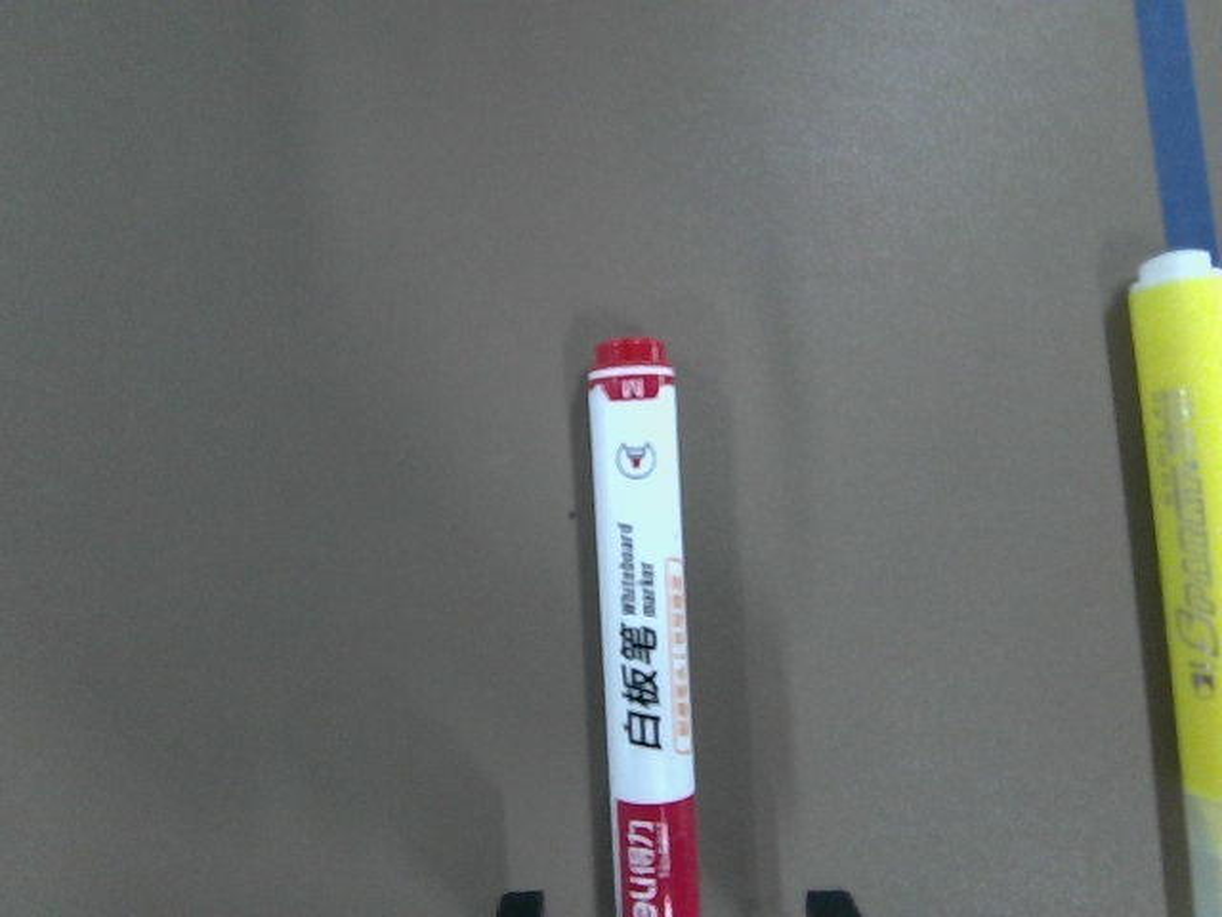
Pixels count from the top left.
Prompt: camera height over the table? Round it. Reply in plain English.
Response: The camera is at 17 cm.

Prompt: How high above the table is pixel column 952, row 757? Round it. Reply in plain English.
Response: It's 0 cm up.

